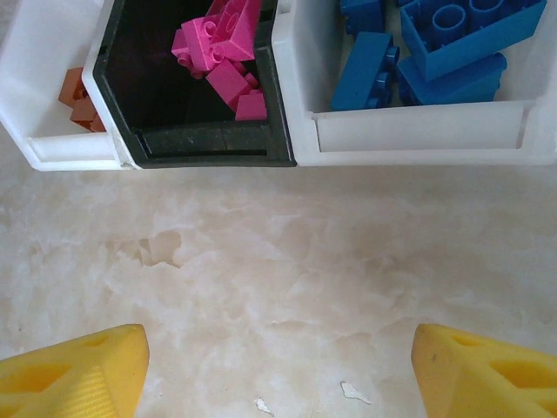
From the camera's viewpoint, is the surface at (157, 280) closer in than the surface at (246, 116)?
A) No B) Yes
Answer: A
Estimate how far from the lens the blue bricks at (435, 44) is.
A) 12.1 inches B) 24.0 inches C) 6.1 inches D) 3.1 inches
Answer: C
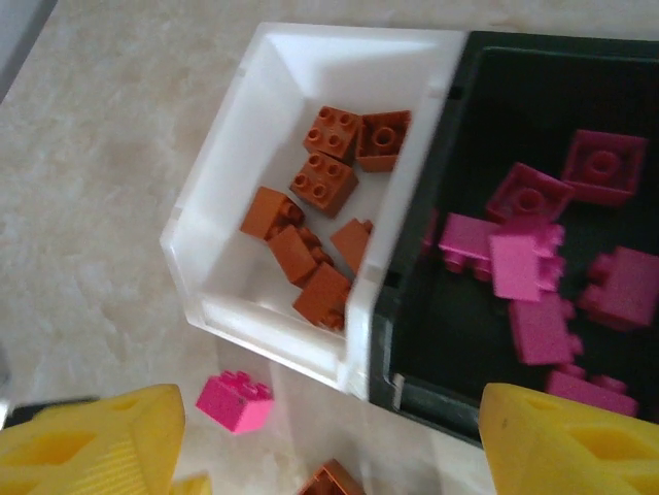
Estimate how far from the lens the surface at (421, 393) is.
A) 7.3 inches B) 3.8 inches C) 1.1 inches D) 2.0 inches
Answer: A
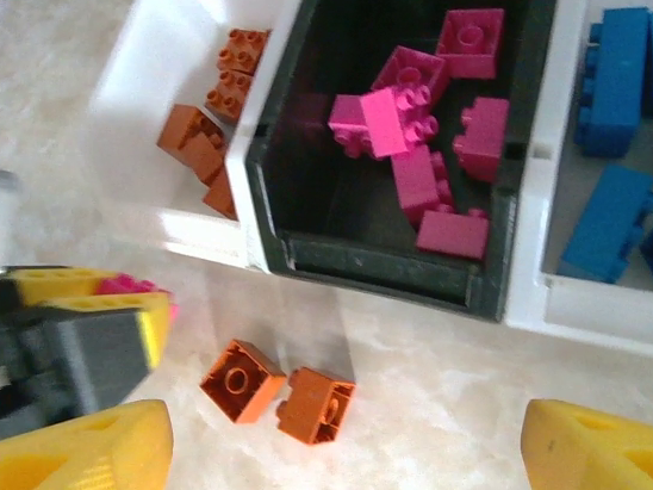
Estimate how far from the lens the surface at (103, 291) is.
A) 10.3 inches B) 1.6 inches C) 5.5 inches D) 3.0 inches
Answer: A
